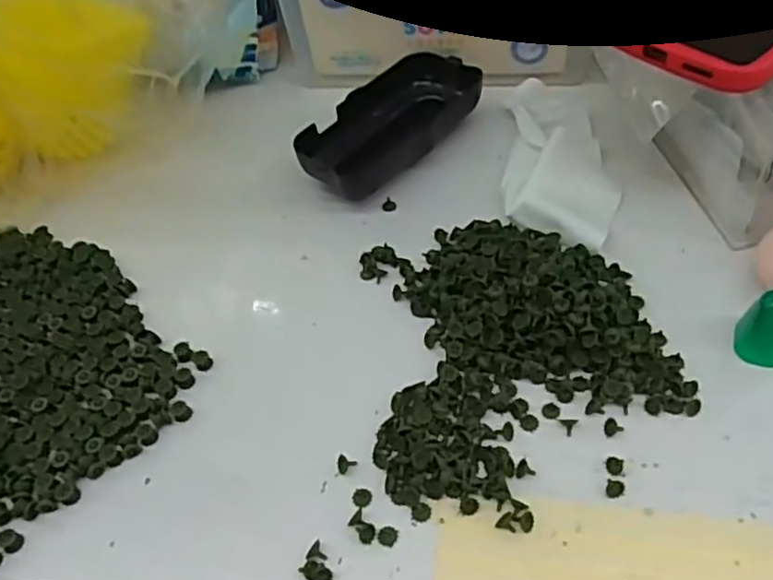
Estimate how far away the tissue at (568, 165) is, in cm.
36.1
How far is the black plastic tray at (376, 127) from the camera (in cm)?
37.6
